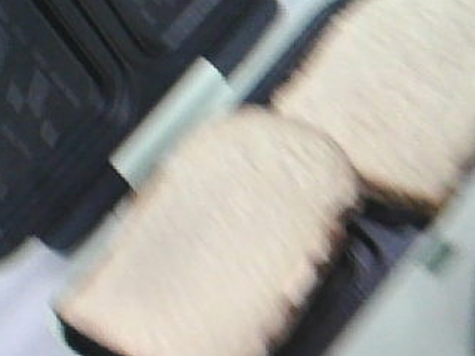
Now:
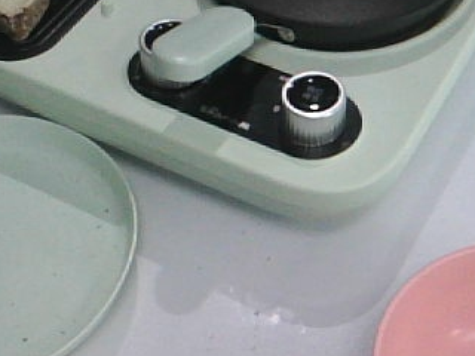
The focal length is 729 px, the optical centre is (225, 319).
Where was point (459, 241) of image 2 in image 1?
out of view
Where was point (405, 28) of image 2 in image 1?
out of view
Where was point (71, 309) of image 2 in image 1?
out of view
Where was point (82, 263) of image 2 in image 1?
out of view
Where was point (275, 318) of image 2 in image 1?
out of view
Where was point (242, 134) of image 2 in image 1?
out of view
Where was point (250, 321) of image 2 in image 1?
out of view
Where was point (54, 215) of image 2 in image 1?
out of view
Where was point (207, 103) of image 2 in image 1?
out of view
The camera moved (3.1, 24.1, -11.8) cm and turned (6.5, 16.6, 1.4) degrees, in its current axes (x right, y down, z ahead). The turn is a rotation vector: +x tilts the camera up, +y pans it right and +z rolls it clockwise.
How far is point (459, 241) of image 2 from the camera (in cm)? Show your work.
Same point in image 1: out of view, so can't triangulate
Estimated depth ≈ 40.9 cm
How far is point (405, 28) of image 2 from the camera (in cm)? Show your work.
Same point in image 1: out of view, so can't triangulate
Estimated depth ≈ 39.8 cm
